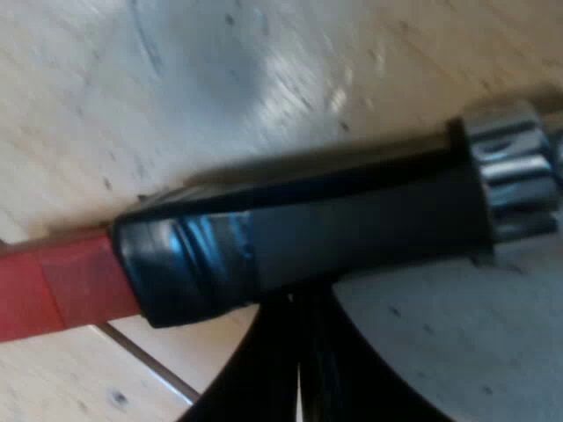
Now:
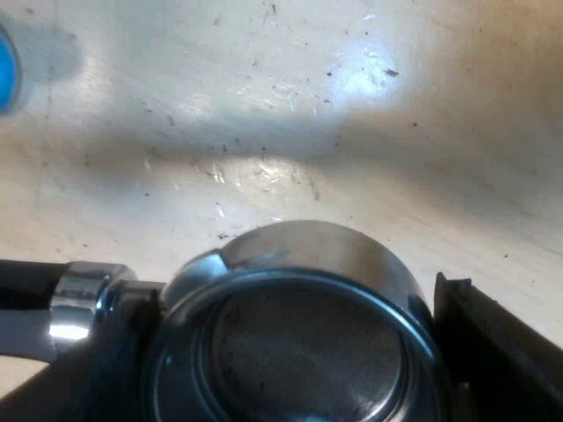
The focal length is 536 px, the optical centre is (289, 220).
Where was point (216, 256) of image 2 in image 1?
moved
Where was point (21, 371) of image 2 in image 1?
out of view
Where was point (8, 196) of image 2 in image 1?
[31, 51]
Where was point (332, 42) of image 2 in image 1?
out of view
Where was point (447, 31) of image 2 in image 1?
out of view
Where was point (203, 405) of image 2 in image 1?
out of view
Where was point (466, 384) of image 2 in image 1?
out of view
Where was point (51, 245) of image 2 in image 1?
[94, 176]
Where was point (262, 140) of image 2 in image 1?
out of view
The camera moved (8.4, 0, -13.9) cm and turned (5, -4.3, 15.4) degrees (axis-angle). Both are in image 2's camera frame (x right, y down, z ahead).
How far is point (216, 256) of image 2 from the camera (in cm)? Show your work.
Match in image 1: it moved, so can't triangulate
Estimated depth ≈ 11.6 cm
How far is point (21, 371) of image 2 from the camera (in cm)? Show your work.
Match in image 1: out of view, so can't triangulate
Estimated depth ≈ 31.2 cm
